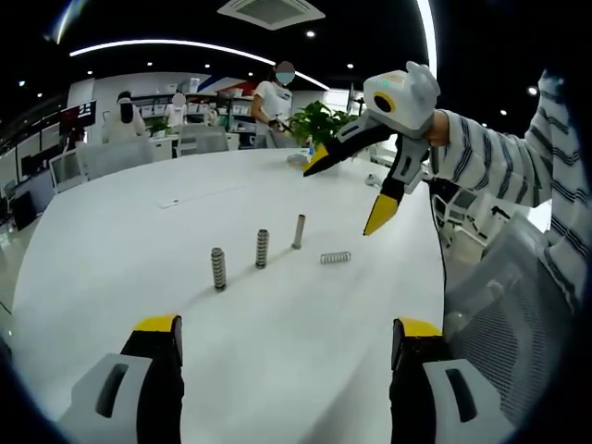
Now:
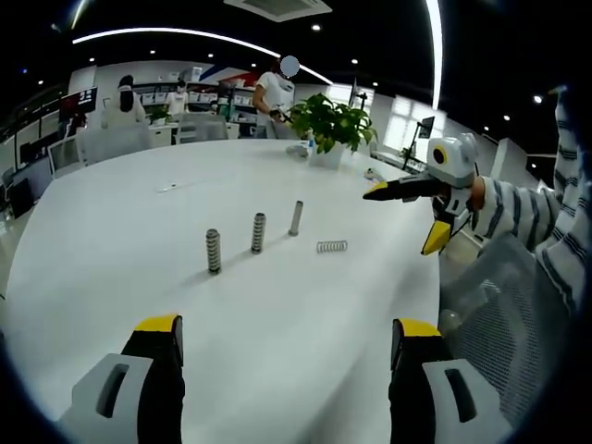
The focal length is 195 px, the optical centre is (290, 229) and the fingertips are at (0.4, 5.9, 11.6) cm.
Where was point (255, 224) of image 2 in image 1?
[259, 240]
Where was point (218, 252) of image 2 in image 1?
[223, 269]
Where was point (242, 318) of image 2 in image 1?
[249, 333]
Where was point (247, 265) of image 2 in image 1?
[252, 281]
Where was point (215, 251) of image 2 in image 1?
[220, 268]
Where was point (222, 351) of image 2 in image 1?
[228, 364]
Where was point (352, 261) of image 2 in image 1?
[356, 271]
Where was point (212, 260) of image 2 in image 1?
[217, 277]
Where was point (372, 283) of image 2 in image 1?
[376, 292]
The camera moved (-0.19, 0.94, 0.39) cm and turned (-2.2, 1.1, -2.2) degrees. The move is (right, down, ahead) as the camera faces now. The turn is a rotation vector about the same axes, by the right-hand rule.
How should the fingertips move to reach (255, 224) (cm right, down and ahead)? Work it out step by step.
In image 1: (259, 240)
Lens distortion: small
With the camera's turn undone = (259, 240) rotated by (2.2, -1.1, 2.2) degrees = (255, 231)
Parallax in y = 231 - 224 = 7 px, too small to triangulate
Depth: about 24.5 cm
Right of the camera = (x - centre x) * depth / focal length = (255 - 290) * 24.5 / 195 = -4.4 cm
Down from the camera = (y - centre y) * depth / focal length = (224 - 229) * 24.5 / 195 = -0.6 cm
From the fingertips = (right, down, depth) - fingertips = (-4.4, -0.6, 24.5) - (0.4, 5.9, 11.6) = (-4.8, -6.5, 12.9) cm
Between the fingers? no
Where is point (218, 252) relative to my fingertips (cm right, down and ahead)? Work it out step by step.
In image 1: (223, 269)
Lens distortion: small
With the camera's turn undone = (223, 269) rotated by (2.2, -1.1, 2.2) degrees = (218, 259)
Parallax in y = 259 - 252 = 7 px, too small to triangulate
Depth: about 21.0 cm
Right of the camera: about -8.1 cm
Down from the camera: about 2.6 cm
From the fingertips = (right, down, depth) - fingertips = (-8.1, 2.6, 21.0) - (0.4, 5.9, 11.6) = (-8.5, -3.3, 9.4) cm
Between the fingers? no
